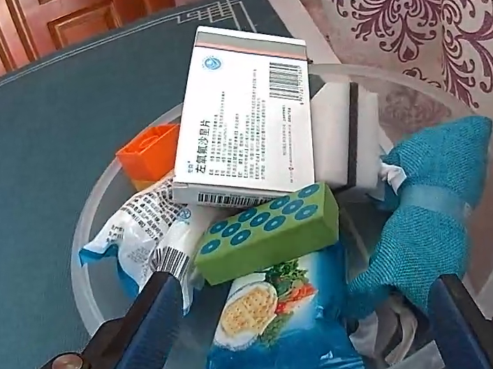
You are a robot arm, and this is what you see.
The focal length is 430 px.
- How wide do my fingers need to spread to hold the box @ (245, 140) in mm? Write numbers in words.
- sixty-two millimetres
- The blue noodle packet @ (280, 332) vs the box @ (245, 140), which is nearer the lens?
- the blue noodle packet
